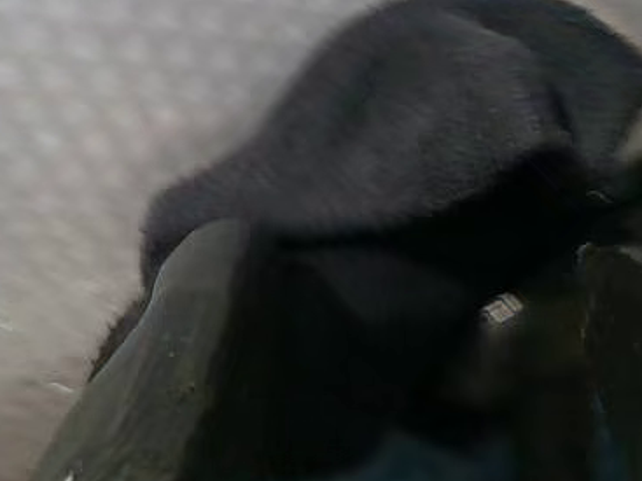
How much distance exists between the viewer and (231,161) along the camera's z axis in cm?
15.5

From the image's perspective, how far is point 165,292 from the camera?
78 mm

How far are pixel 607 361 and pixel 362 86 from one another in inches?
2.90

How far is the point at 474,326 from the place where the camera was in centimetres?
12.5

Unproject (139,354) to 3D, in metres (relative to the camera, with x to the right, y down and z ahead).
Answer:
(-0.017, 0.011, 0.069)

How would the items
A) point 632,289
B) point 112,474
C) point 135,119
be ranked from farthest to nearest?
point 135,119 → point 632,289 → point 112,474

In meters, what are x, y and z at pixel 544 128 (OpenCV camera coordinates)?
(0.034, -0.017, 0.106)

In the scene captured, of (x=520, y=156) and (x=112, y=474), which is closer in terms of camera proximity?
(x=112, y=474)

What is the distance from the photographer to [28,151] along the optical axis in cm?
15.9

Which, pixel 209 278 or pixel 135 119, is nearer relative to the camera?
pixel 209 278

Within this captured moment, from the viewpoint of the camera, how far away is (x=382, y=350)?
4.79 inches

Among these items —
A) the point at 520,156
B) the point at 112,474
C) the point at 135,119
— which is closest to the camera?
the point at 112,474

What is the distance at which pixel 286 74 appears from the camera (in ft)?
0.53

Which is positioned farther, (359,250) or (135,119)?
(135,119)

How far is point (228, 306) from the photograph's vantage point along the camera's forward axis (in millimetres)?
75

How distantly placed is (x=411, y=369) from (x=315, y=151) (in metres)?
0.04

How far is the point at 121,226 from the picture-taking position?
17.7cm

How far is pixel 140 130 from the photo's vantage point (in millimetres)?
161

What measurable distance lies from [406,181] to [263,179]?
3.9 centimetres

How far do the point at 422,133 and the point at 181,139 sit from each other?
2.78 inches

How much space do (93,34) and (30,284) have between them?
0.07m

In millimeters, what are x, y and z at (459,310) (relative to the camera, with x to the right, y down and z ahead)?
(24, 12, 123)
